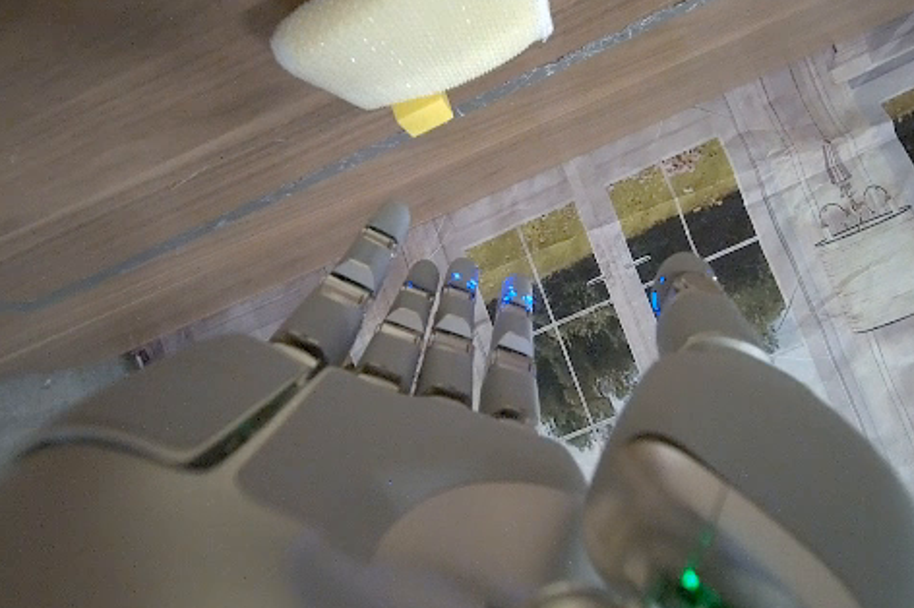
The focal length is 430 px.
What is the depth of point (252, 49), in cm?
16.7
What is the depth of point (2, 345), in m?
0.351
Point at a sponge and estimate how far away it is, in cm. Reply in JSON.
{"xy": [419, 20], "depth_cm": 15.8}
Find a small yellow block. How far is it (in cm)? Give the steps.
Position in the image: (425, 111)
Opposite edges: (398, 122), (450, 107)
Size in the image = √((450 - 398)² + (122 - 107)²) = 54 px
True size ≈ 2.8 cm
Depth = focal length · true size / size in the image = 430 · 2.8 / 54 = 22.3 cm
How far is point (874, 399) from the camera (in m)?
0.505
